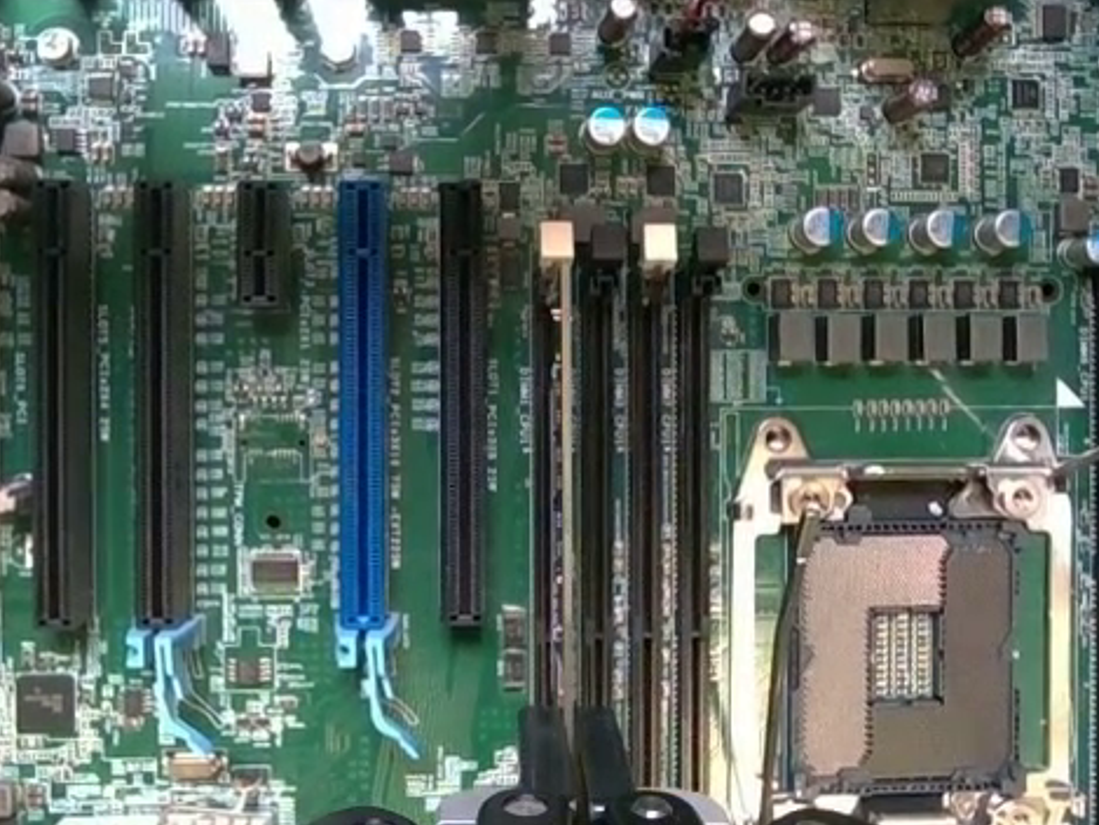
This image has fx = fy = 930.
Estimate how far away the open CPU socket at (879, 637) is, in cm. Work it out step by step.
Actual size: about 7.7 cm
Edge pixels: (731, 639), (1073, 635)
Size in the image = sqrt((1073 - 731)^2 + (639 - 635)^2) = 342 px
Distance from the camera = focal length * actual size / size in the image = 930 * 7.7 / 342 = 20.9 cm
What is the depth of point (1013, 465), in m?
0.200
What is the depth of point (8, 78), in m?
0.191
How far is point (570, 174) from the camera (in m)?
0.197
